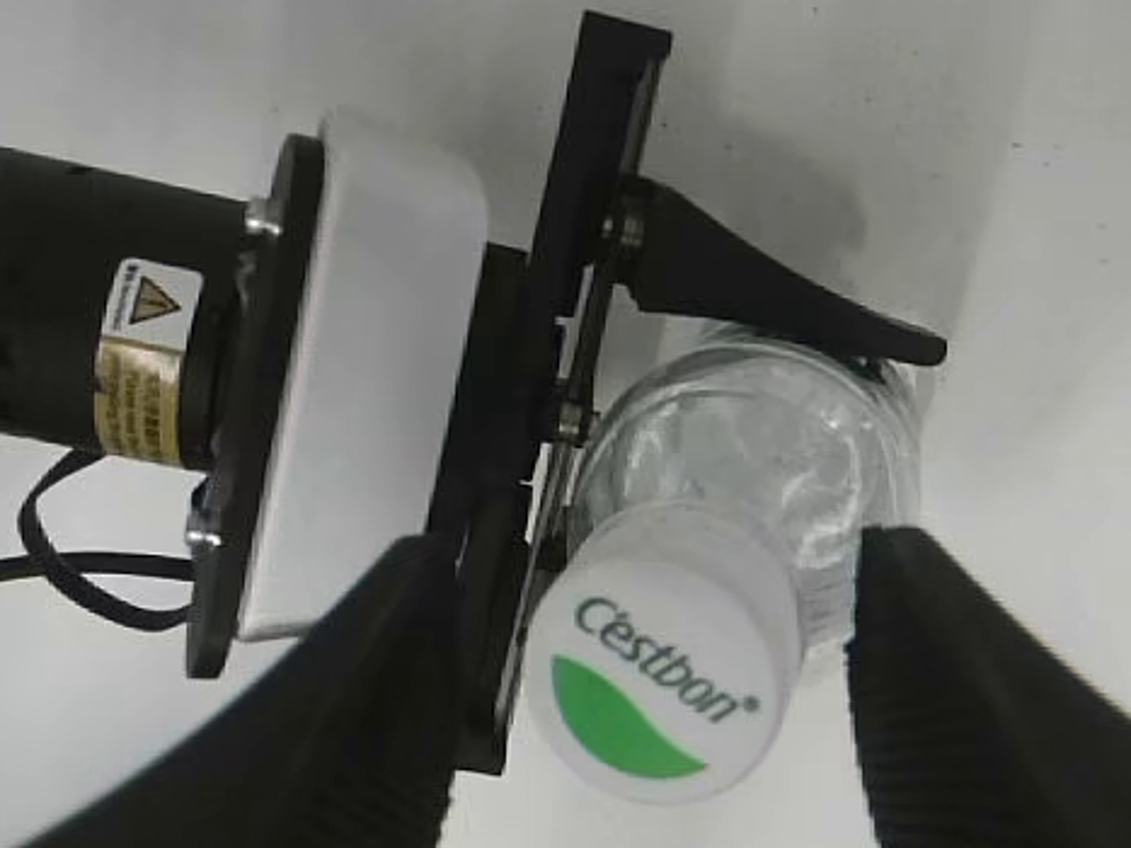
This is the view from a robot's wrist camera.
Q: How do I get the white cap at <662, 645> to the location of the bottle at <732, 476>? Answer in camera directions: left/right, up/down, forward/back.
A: Right: 1.1cm, up: 1.3cm and forward: 6.6cm
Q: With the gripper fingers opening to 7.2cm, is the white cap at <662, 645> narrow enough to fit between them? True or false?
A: True
